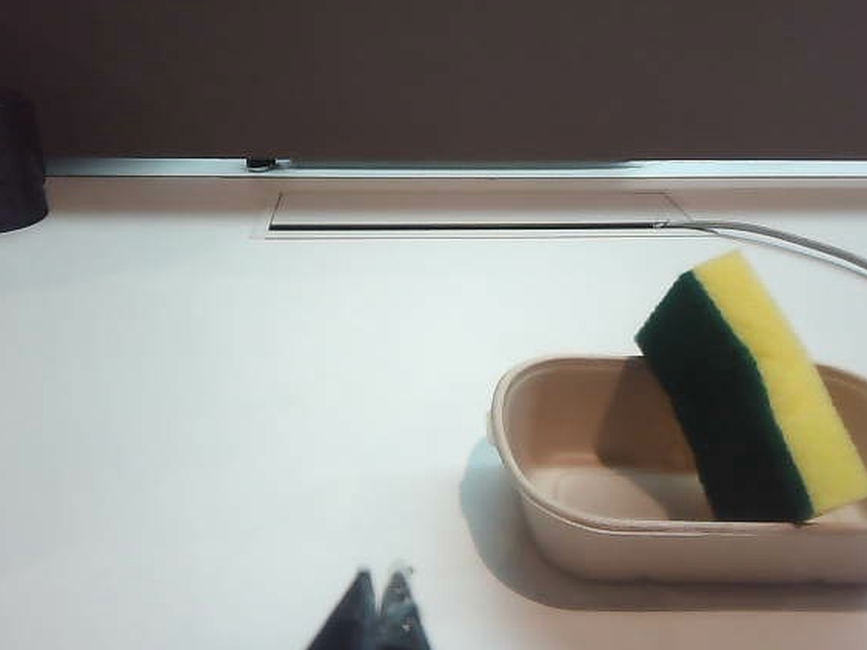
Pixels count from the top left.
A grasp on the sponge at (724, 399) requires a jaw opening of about 6.3 centimeters.
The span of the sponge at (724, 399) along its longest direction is 10.3 centimeters.
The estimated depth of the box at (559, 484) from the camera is 33.0 centimeters.
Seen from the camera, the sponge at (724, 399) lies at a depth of 27.9 centimeters.
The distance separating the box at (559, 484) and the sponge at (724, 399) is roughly 9.0 centimeters.
